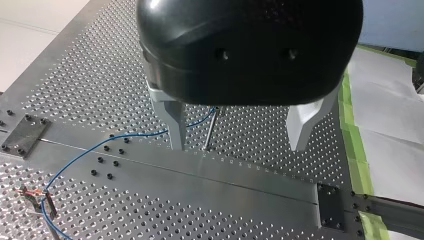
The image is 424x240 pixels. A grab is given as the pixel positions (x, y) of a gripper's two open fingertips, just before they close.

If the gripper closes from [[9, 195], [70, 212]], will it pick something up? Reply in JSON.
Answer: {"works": true}

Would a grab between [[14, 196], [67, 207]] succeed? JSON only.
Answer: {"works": true}

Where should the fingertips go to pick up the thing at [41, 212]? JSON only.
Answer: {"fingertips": [[10, 199], [69, 208]]}

